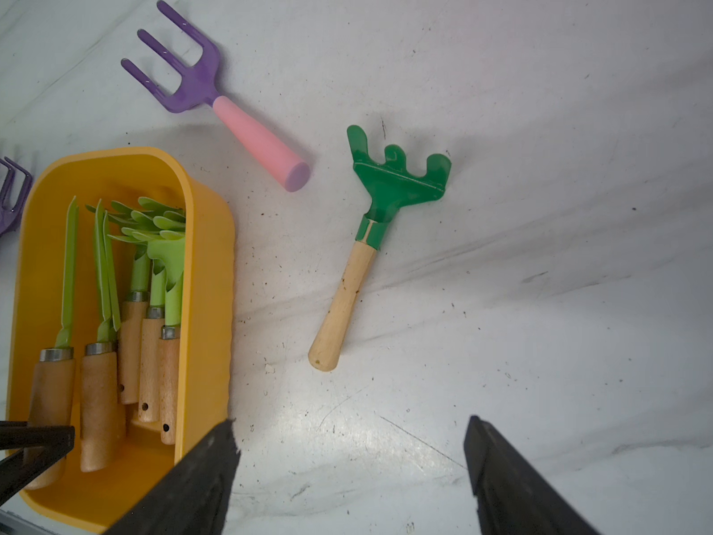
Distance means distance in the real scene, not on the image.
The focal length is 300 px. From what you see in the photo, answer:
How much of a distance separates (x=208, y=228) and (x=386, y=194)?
0.129m

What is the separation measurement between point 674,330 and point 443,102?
7.82 inches

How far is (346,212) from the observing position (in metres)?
0.235

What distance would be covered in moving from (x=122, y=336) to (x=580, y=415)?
0.344 m

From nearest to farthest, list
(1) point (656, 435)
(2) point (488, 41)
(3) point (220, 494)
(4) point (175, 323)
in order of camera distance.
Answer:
(3) point (220, 494)
(1) point (656, 435)
(2) point (488, 41)
(4) point (175, 323)

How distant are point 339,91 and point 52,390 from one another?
30.3cm

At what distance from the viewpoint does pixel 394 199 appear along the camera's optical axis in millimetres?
216

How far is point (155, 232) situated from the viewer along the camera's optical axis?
0.824 feet

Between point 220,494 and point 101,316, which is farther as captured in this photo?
point 101,316

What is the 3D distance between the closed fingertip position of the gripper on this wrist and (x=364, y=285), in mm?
137

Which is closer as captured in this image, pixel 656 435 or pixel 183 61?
pixel 656 435

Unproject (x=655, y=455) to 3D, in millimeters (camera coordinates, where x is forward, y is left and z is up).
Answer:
(178, -177, -104)

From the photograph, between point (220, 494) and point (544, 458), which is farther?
point (544, 458)

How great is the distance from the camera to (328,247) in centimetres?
23.6

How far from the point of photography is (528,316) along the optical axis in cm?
19.9

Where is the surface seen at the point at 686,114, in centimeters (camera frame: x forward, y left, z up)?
(18.4, -20.2, 8.7)

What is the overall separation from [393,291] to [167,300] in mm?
180

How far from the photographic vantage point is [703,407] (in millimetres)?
174

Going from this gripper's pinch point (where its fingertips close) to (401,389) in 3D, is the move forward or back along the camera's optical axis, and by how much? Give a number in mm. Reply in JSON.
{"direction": "forward", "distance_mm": 121}

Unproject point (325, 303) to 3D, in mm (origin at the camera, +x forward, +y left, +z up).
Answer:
(235, 25, -26)

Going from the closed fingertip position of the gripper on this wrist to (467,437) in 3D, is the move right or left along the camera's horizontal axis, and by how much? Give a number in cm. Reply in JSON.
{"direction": "right", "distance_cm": 3.6}

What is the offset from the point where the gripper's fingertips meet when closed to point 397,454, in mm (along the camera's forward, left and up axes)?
(119, -29, -74)

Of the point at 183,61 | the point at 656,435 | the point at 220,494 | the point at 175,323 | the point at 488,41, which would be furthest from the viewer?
the point at 183,61

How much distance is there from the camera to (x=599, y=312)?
0.189 m

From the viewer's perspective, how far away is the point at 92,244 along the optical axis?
0.252m

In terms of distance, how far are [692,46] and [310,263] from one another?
0.915 feet

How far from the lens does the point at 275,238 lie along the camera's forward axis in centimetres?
24.9
